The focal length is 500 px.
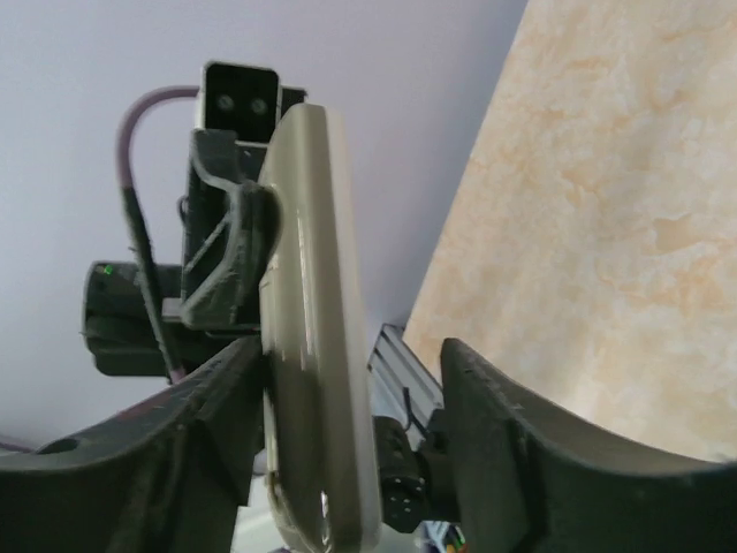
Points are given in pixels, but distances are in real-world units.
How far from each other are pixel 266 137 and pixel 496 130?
395 millimetres

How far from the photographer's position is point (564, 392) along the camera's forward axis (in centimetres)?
42.1

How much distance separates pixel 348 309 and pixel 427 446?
18.38 inches

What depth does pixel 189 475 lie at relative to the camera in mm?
81

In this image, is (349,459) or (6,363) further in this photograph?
(6,363)

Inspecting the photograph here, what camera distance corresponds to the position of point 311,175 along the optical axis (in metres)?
0.144

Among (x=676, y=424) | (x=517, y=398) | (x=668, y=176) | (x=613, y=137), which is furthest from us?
(x=613, y=137)

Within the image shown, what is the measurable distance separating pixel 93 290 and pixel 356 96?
45.9 cm

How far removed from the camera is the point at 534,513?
69 mm

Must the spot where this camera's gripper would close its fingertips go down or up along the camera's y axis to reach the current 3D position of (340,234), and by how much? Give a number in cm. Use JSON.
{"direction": "up", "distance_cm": 3.3}

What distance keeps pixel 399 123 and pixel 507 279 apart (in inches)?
10.88

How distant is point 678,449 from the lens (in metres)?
0.324

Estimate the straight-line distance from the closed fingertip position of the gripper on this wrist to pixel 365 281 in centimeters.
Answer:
58.7

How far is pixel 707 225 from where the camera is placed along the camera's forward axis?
34.1 centimetres

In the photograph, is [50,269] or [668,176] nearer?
[668,176]

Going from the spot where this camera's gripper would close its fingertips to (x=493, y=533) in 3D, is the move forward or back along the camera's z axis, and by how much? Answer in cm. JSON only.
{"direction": "back", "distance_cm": 5.8}

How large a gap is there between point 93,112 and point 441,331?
483 mm

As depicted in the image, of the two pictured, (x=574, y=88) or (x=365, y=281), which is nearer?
(x=574, y=88)

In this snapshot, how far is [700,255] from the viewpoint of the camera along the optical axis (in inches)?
13.42

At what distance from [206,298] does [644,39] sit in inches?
17.24

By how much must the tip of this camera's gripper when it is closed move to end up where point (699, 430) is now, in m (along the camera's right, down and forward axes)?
(0.216, 0.076, 0.166)

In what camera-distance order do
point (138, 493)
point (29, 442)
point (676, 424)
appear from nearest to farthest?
1. point (138, 493)
2. point (676, 424)
3. point (29, 442)

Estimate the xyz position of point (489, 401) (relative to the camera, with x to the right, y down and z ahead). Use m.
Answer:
(0.023, 0.024, 0.095)

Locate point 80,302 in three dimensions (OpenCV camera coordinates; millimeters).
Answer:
(-366, 33, 625)

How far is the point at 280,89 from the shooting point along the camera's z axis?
0.913 feet

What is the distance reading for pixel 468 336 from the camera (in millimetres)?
566

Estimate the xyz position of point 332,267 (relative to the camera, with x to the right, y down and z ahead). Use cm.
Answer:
(-1.0, -0.2, 13.2)
